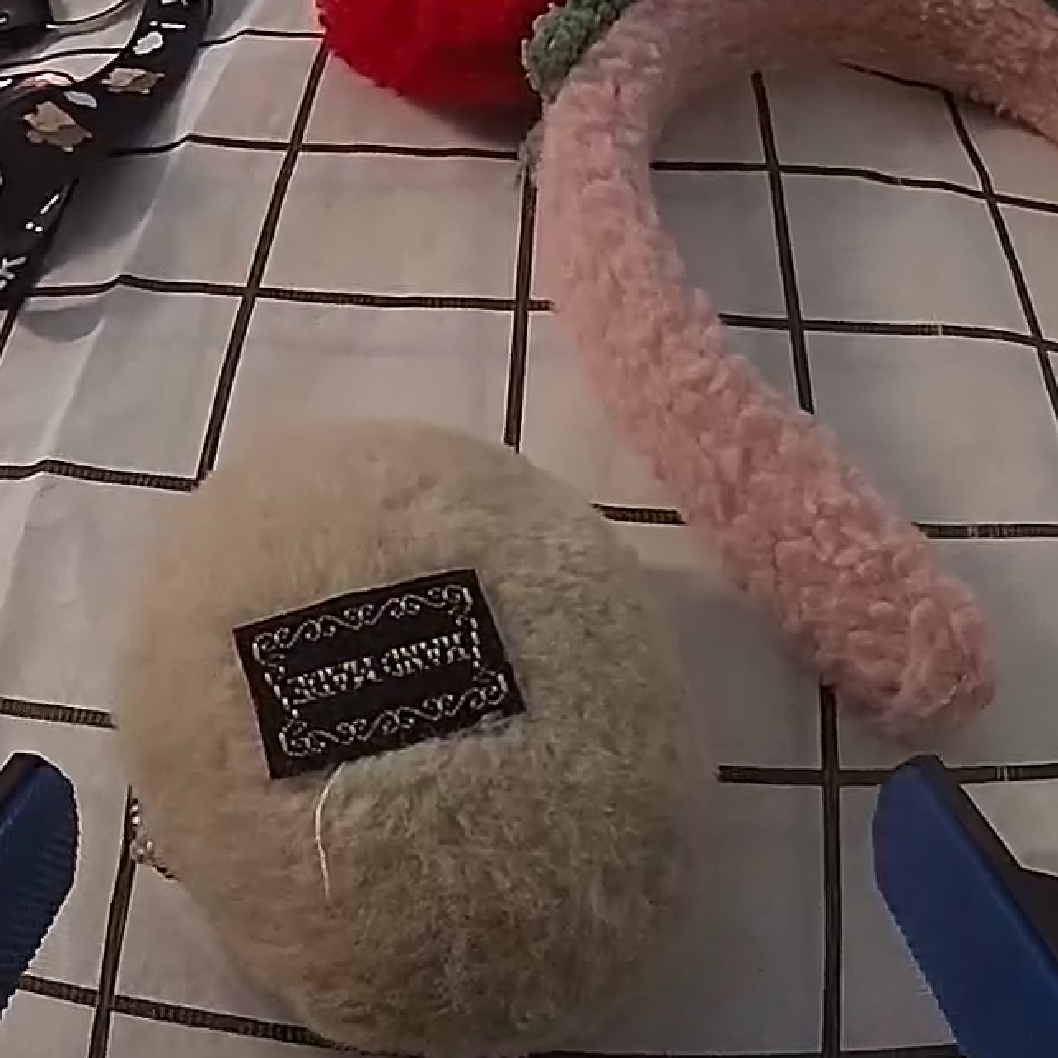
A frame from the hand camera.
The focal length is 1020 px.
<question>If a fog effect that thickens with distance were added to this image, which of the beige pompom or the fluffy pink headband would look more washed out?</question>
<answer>The fluffy pink headband</answer>
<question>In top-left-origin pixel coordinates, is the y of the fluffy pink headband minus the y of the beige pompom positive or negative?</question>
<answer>Negative</answer>
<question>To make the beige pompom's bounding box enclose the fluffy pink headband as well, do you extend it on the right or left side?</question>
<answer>Right</answer>
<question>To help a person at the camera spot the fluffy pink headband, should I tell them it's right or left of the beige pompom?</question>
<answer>Right</answer>
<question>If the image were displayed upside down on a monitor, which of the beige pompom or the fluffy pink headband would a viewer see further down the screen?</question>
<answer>The fluffy pink headband</answer>
